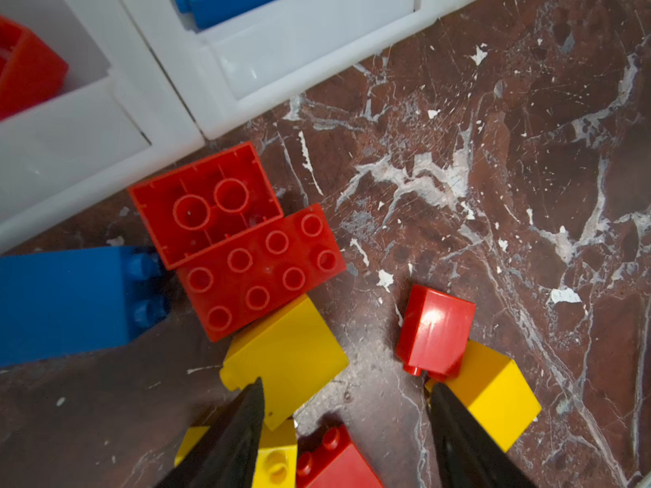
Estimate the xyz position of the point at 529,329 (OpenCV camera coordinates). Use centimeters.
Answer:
(13.3, 5.2, 16.9)

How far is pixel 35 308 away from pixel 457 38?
8.98 inches

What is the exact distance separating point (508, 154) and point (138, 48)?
0.190m

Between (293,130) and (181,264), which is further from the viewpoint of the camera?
(293,130)

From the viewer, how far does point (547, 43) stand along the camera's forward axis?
0.567 feet

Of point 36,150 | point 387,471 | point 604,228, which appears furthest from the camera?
point 604,228

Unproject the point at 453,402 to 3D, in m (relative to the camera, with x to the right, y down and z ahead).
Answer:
(0.038, 0.044, 0.078)

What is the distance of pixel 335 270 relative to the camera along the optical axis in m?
0.125

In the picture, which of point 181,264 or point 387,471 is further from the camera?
point 387,471

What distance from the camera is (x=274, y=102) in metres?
0.112

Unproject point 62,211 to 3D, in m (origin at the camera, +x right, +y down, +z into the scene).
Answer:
(-0.086, -0.010, 0.098)

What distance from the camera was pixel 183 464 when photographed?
0.064m

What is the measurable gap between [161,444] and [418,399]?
0.128 meters

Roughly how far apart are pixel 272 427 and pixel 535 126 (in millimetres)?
221

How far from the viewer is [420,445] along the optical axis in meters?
0.154

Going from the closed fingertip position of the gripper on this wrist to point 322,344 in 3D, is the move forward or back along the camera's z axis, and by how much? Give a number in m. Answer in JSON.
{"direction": "forward", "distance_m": 0.018}

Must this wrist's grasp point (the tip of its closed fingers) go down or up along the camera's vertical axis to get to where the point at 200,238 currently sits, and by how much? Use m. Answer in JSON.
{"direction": "up", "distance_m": 0.053}

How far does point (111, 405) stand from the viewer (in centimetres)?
12.7

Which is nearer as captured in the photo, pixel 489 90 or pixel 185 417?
pixel 185 417

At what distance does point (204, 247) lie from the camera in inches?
4.58

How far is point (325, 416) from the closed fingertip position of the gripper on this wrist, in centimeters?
6.0

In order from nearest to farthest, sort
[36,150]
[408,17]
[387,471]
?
[36,150]
[408,17]
[387,471]

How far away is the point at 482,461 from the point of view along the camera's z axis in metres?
0.059

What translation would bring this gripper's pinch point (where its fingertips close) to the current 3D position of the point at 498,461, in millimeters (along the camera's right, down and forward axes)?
(32, -5, -35)

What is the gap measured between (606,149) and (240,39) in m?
0.248

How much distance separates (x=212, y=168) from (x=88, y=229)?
0.060 meters

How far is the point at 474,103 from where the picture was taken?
0.531 feet
